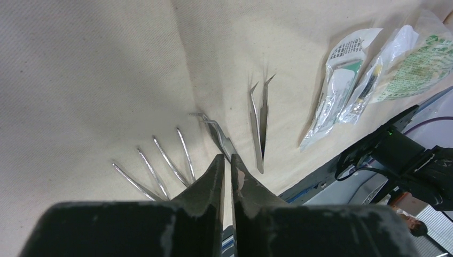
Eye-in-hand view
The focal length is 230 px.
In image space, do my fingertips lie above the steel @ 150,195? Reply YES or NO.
YES

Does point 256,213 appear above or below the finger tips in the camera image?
below

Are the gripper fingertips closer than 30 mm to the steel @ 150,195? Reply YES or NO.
NO

